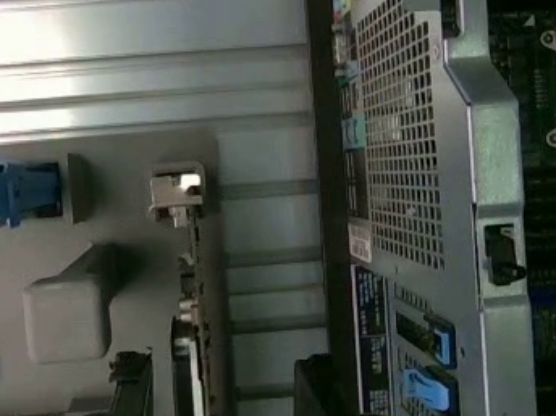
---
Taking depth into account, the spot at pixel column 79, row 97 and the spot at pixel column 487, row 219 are 23.7 cm apart.
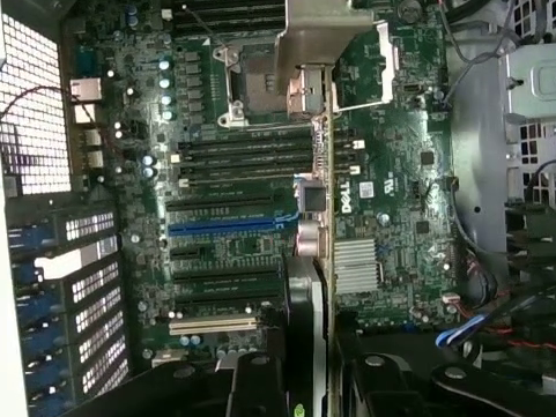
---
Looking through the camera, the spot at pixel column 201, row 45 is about 37.3 cm away.
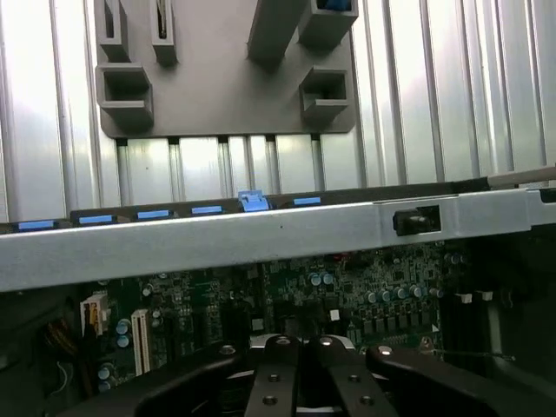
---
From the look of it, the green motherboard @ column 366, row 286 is 28.0 cm from the camera.
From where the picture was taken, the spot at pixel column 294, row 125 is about 29.1 cm away.
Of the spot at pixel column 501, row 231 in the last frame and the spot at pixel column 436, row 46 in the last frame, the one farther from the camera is the spot at pixel column 436, row 46 in the last frame.
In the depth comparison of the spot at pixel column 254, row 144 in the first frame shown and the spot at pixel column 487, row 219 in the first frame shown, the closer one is the spot at pixel column 487, row 219 in the first frame shown.
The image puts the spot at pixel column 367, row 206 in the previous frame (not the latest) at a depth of 38.3 cm.
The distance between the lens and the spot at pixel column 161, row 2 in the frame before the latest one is 35.8 cm.
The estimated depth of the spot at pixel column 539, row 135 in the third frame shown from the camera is 34.0 cm.
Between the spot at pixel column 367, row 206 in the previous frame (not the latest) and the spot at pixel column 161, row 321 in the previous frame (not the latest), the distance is 20.0 cm.
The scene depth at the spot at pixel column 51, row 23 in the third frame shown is 26.3 cm.
